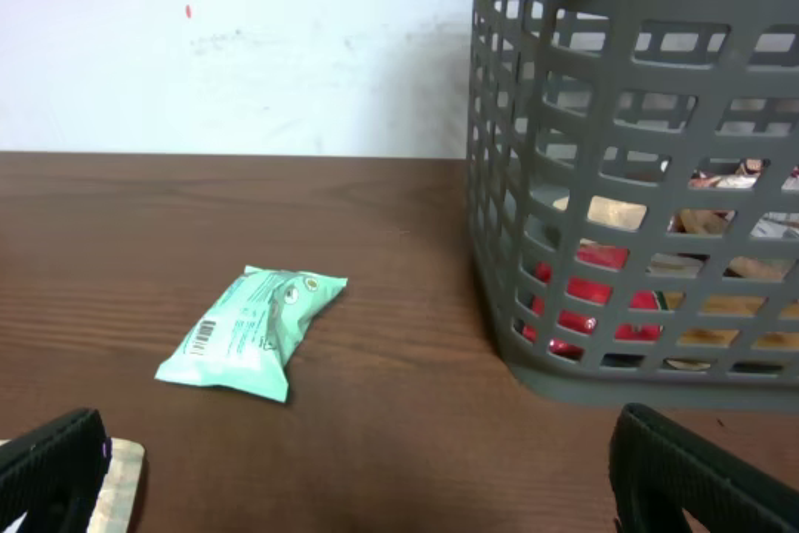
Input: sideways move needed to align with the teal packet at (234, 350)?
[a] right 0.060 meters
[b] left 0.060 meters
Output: b
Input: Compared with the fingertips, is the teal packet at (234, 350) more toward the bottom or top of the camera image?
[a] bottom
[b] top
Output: b
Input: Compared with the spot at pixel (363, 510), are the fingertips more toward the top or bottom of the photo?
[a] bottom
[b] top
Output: b
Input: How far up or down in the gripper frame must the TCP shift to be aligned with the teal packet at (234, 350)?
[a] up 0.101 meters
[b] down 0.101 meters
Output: b
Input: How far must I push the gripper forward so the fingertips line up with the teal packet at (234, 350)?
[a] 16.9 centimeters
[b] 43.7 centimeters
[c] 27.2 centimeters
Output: a
